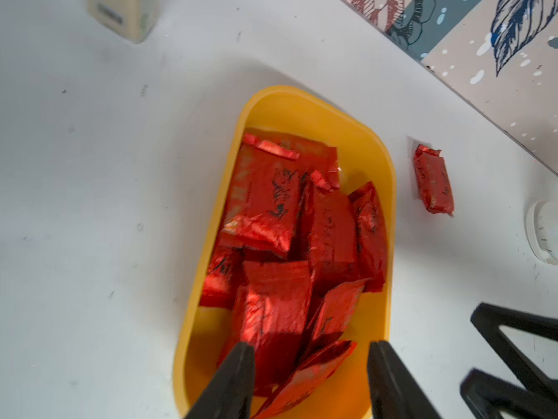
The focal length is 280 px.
**Question:** The spot at [533, 194] is how far from the camera, in meters?
**Answer:** 0.519 m or so.

**Question:** The spot at [556, 78] is how far from the camera, in meters?
**Answer:** 0.441 m or so.

**Question:** The spot at [147, 34] is how far from the camera, in meters?
**Answer:** 0.259 m or so.

